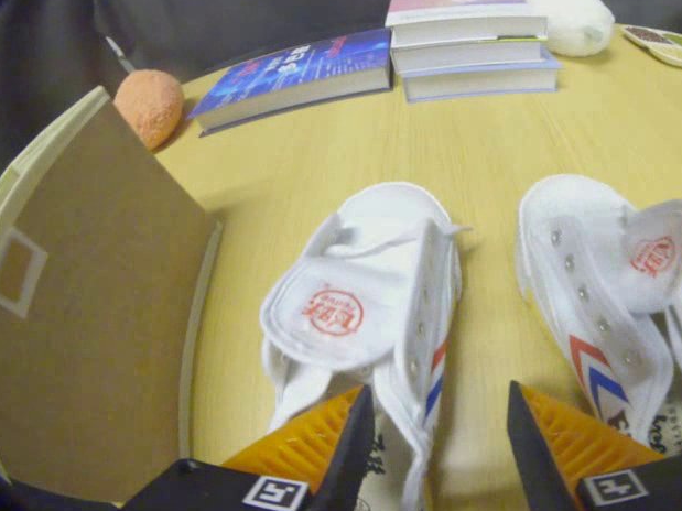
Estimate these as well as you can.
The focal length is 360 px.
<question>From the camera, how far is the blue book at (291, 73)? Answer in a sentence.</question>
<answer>I'd estimate 415 mm.</answer>
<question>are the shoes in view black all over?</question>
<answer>no, they're mostly white.</answer>
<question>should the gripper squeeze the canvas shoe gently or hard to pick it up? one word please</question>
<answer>gently</answer>
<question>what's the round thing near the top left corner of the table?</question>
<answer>it's a rough-looking orange ball-shaped object.</answer>
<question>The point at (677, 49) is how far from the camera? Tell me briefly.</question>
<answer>Close to 294 mm.</answer>
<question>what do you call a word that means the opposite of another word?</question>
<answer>an antonym</answer>
